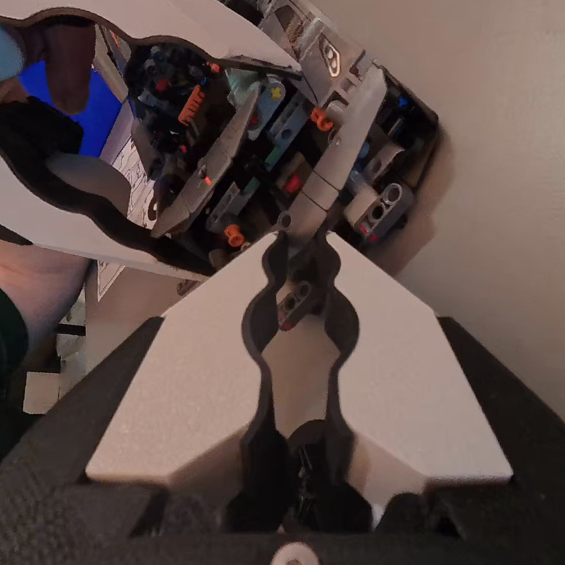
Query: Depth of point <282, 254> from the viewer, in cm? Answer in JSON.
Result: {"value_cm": 12.7}
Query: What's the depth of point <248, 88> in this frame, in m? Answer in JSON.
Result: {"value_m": 0.154}
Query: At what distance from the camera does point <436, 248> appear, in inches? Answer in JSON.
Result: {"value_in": 5.6}
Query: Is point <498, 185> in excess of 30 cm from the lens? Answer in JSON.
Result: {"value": false}
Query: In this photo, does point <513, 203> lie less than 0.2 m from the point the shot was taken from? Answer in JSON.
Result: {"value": true}
